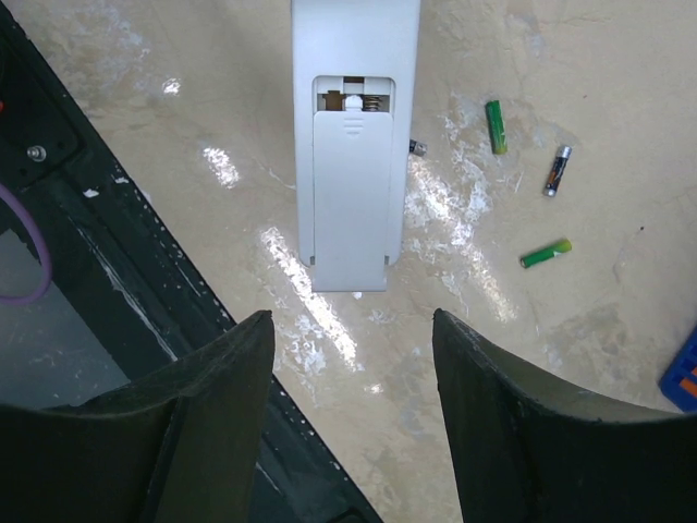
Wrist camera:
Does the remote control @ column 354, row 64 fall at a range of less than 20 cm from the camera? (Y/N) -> Y
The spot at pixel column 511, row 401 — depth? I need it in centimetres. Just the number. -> 7.3
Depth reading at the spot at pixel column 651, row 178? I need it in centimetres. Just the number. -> 36.6
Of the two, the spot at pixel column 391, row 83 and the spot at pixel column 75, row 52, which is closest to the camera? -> spot at pixel column 391, row 83
